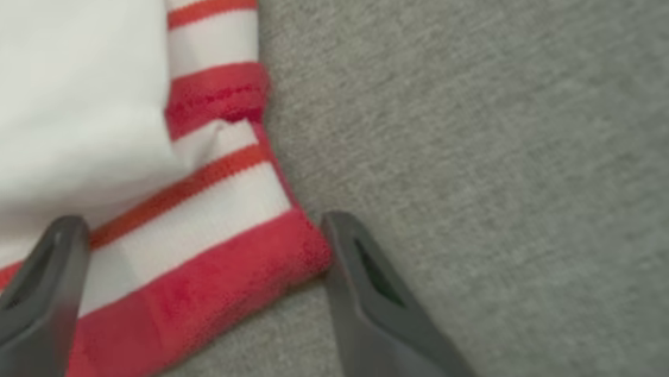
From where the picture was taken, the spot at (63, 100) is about 3.9in away.
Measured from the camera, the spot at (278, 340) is 3.8in away.
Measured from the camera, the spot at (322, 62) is 4.2in away.
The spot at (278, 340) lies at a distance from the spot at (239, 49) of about 2.0in.
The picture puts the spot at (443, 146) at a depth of 3.9in.
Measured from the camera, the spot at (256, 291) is 3.8in away.
